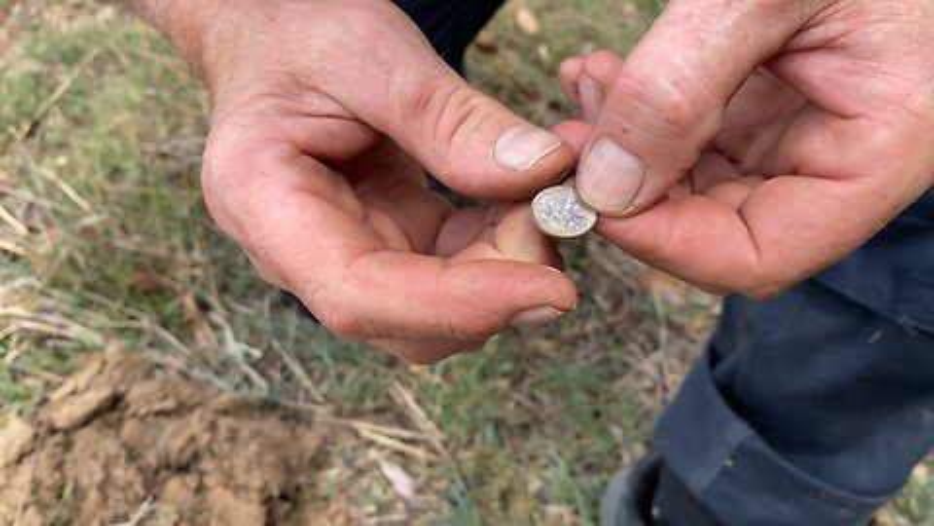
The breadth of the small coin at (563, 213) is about 0.015 meters.
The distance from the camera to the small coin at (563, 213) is 0.342 meters.
